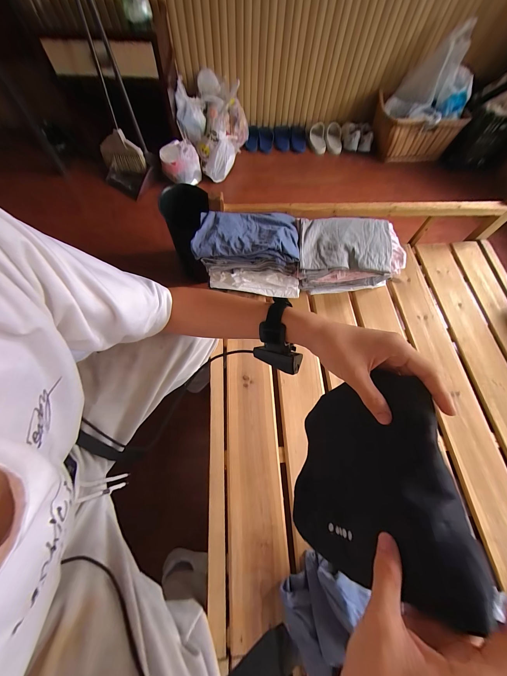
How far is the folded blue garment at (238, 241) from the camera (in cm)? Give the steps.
Edge pixels: (192, 239), (298, 242)
Real size ≈ 28.0 cm
Size in the image = √((298 − 192)² + (242 − 239)²) = 106 px
Focal length ≈ 240 px
Distance = focal length × real size ÷ size in the image = 240 × 28.0 ÷ 106 = 63.4 cm
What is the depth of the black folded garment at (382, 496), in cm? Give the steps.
Edge pixels: (377, 367), (469, 635)
Real size ≈ 34.1 cm
Size in the image = √((469 − 377)² + (635 − 367)²) = 283 px
Distance = focal length × real size ÷ size in the image = 240 × 34.1 ÷ 283 = 28.9 cm
